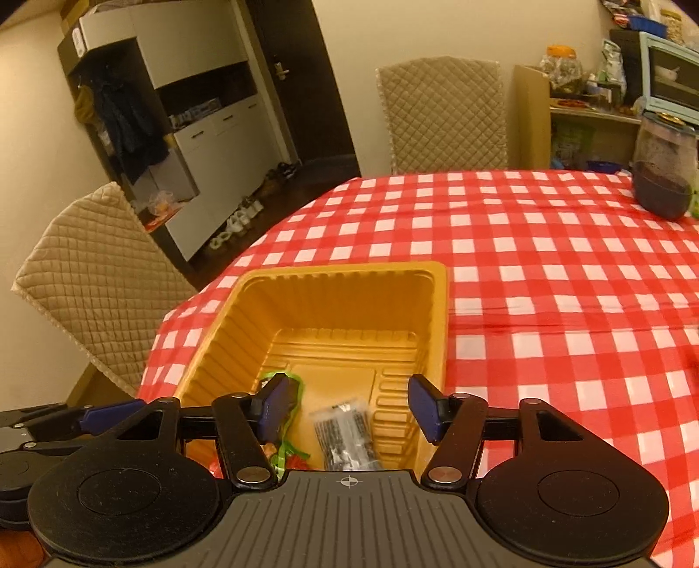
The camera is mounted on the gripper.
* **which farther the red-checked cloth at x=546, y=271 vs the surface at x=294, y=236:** the surface at x=294, y=236
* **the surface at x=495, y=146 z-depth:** 966 millimetres
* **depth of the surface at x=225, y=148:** 2237 millimetres
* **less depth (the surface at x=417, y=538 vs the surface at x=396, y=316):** the surface at x=417, y=538
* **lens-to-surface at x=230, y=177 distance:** 2342 millimetres
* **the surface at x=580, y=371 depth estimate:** 233 millimetres
